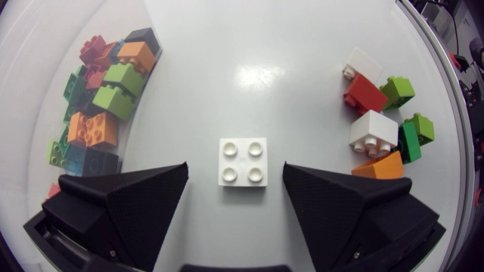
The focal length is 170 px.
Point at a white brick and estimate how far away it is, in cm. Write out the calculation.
Location: (242, 160)
Edge pixels: (218, 162), (267, 162)
Size in the image = 267 - 218 = 49 px
True size: about 3.1 cm
Depth = focal length * true size / size in the image = 170 * 3.1 / 49 = 10.8 cm
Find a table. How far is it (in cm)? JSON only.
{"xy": [249, 68], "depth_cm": 15.4}
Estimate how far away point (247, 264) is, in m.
0.096
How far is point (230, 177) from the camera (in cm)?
10.3
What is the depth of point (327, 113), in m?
0.130
